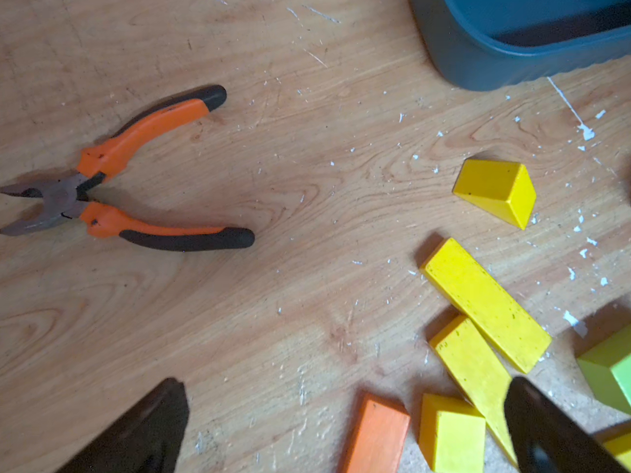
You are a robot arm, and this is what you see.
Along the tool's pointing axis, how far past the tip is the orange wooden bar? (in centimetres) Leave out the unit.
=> 5.2
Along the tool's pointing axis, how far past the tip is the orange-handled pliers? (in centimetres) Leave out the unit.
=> 11.9
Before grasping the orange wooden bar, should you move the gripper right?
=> Yes
